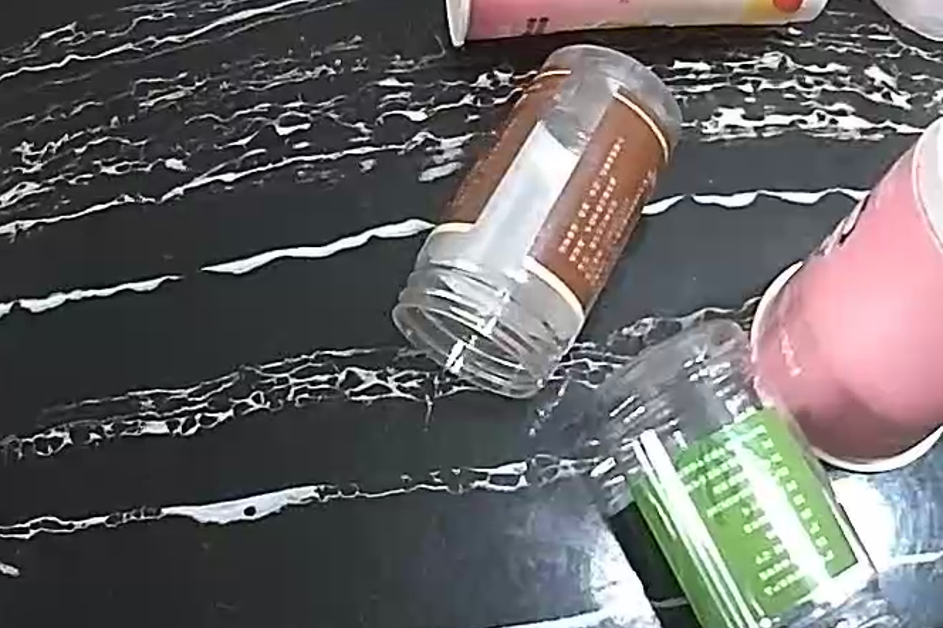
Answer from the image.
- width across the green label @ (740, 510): 5.5 cm
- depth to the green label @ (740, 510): 24.7 cm
